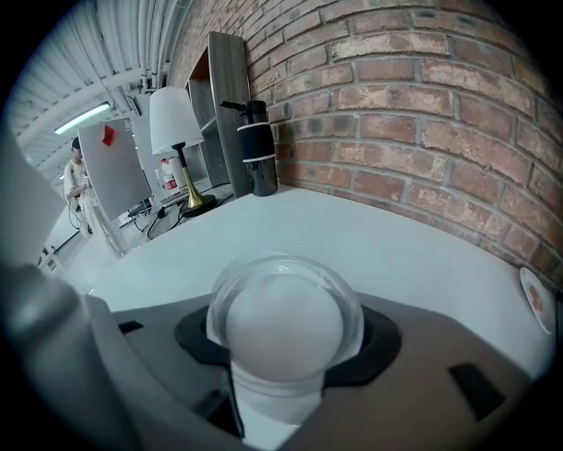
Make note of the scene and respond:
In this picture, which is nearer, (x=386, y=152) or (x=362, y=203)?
(x=386, y=152)

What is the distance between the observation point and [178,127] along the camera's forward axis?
240 millimetres

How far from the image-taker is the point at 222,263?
0.179 m

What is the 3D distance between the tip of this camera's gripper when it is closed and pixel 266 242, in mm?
107

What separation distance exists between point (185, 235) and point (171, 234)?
54 millimetres

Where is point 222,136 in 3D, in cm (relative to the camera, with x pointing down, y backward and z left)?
(-27.0, -35.1, 19.3)

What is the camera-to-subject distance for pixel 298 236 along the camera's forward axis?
214mm

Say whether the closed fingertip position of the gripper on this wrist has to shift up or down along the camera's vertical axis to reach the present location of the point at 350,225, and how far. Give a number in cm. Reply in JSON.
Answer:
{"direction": "up", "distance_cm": 4.9}

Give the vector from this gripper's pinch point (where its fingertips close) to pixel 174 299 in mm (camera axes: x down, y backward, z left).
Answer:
(44, -22, 133)

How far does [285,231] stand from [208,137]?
1.977 ft

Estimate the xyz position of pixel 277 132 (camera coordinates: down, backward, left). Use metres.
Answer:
(-0.282, -0.365, 0.020)

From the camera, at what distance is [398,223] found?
0.210 m

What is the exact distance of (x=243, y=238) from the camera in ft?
0.737

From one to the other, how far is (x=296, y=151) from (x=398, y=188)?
0.893ft

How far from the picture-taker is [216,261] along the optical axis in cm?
18.3

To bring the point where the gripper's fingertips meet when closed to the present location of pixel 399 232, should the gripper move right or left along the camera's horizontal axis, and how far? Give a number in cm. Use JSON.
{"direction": "right", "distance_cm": 21.2}

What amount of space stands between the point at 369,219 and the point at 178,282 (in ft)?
1.112

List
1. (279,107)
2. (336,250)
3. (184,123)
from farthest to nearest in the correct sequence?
(279,107) → (184,123) → (336,250)

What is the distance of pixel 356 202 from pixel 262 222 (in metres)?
0.225

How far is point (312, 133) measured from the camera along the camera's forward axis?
0.292 meters

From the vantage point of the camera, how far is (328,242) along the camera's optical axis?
19.6 centimetres

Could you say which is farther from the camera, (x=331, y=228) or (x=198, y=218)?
(x=198, y=218)

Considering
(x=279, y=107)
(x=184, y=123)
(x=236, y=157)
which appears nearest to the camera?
(x=184, y=123)

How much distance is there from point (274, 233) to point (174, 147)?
1.183 ft

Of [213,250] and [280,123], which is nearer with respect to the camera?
[213,250]

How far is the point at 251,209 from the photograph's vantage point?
0.315m

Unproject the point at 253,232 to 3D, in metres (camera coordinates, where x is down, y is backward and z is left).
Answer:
(0.015, -0.236, 0.054)
